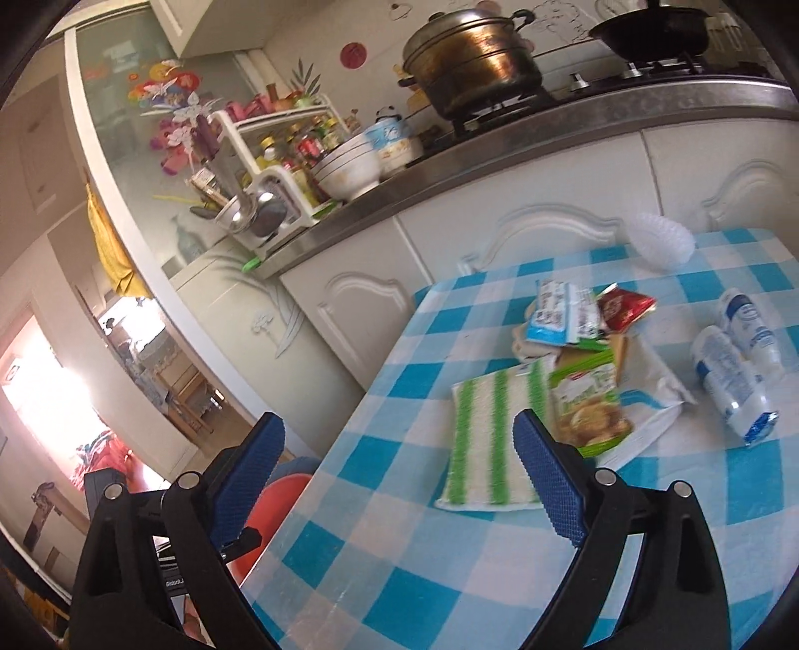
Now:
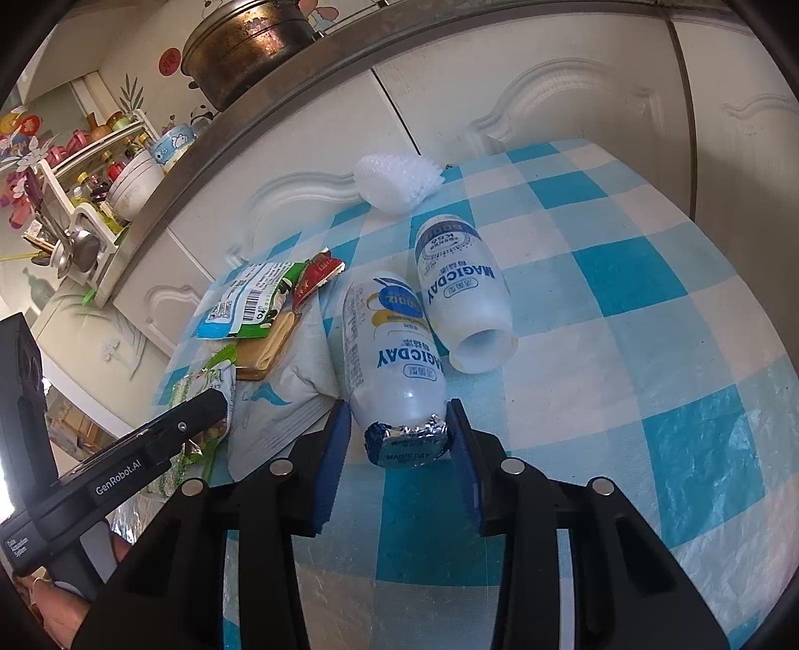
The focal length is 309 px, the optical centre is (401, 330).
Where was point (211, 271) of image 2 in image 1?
[434, 273]
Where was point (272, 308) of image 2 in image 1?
[600, 327]
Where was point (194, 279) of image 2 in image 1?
[407, 276]
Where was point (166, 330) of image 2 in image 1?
[340, 319]
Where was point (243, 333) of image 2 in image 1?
[582, 344]
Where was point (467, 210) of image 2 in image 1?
[717, 280]
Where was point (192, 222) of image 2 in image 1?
[430, 219]
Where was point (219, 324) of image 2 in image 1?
[551, 331]
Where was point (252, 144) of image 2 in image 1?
[525, 163]
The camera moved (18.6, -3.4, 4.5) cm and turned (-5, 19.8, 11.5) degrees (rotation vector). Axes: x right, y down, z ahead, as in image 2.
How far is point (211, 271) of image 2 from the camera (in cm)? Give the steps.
In image 1: (434, 273)
Lens distortion: too large to triangulate
Depth ≈ 46.7 cm
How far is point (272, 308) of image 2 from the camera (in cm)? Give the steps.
In image 1: (600, 327)
Lens distortion: too large to triangulate
Depth ≈ 23.2 cm
